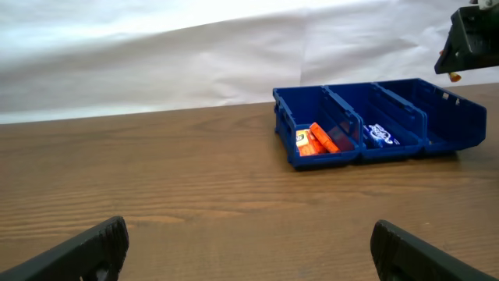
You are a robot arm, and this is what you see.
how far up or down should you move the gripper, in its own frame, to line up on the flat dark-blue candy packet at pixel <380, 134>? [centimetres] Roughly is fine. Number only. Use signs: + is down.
10

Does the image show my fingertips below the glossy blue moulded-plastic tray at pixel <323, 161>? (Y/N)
Y

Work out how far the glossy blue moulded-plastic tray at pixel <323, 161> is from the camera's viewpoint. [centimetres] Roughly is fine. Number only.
38

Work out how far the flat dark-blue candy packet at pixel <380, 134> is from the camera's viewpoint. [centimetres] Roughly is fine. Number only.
42

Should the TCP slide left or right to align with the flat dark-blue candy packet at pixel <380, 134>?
right

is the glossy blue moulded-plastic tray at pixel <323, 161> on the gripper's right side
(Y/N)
Y

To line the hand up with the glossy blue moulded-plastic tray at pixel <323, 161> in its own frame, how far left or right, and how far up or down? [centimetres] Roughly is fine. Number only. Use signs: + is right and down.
(10, 12)

